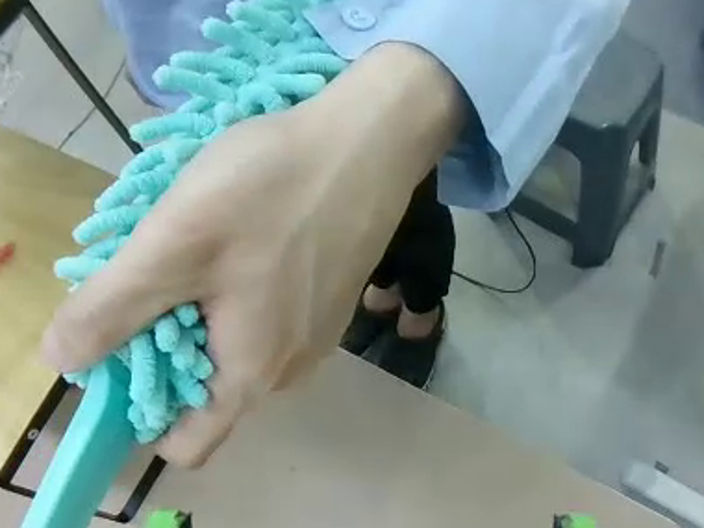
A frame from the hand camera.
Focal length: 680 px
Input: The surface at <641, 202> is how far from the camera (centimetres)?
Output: 132.8 centimetres
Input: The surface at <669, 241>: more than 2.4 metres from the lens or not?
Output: Nope
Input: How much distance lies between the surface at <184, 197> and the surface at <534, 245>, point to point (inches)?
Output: 49.1 inches
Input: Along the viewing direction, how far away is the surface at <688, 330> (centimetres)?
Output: 117.1 centimetres
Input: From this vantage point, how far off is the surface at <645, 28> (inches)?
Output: 62.1 inches
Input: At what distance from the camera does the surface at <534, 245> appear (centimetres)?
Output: 135.2 centimetres
